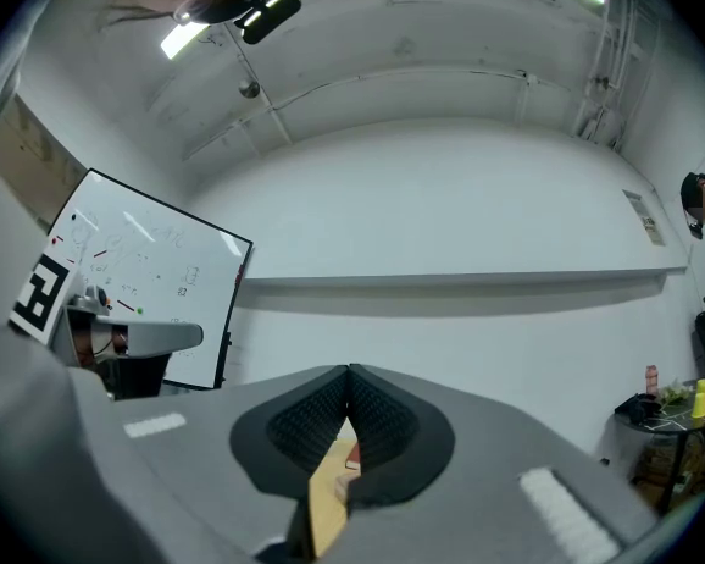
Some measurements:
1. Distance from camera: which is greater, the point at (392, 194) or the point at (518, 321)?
The point at (392, 194)
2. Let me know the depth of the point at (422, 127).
1163 mm
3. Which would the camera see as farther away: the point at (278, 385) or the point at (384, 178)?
The point at (384, 178)
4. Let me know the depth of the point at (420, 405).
64 mm
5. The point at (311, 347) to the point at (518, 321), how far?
1002 mm
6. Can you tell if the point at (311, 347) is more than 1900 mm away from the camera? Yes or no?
No
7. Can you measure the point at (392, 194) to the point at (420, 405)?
1041 mm
